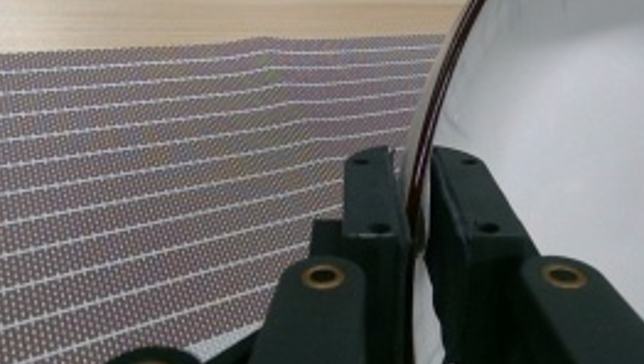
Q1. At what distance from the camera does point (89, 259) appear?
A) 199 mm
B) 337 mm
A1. A

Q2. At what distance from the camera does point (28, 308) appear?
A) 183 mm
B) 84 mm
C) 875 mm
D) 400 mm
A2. A

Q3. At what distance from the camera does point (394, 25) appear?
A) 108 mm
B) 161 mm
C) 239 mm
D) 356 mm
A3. D

